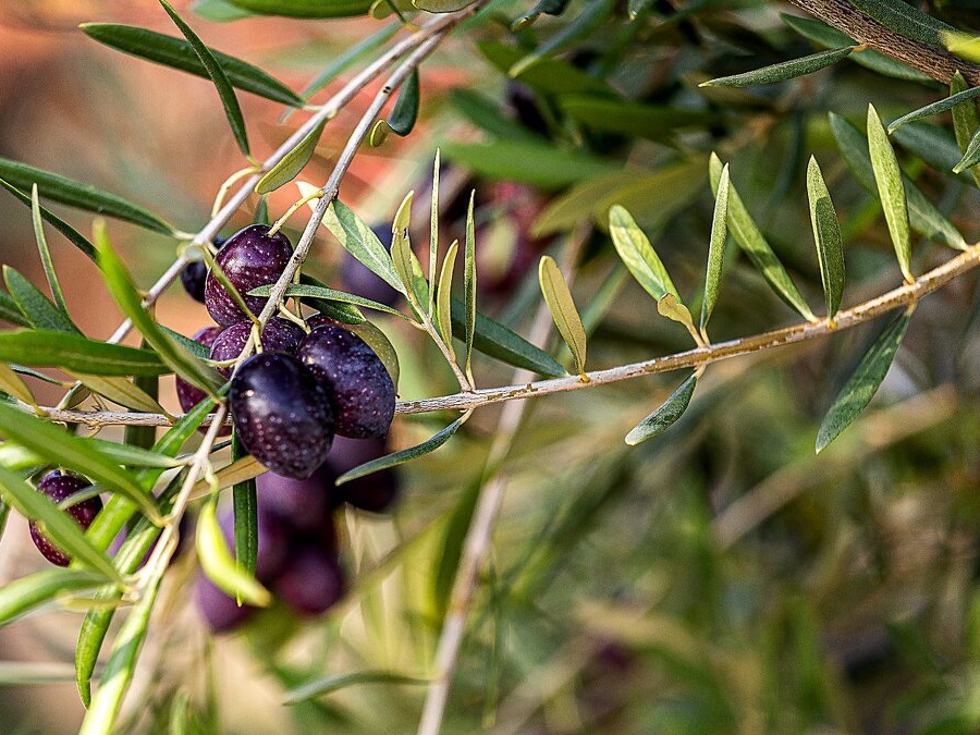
width of the cluster of olives seen at column 288, row 366	1.3 inches
spatial distance the dark purple olive seen at column 281, row 414 to the cluster of olives seen at column 288, row 366	0.3 inches
the dark purple olive seen at column 281, row 414 span across	0.7 inches
the olive leaf seen at column 188, row 58/the dark purple olive seen at column 281, row 414 farther from lens	the olive leaf
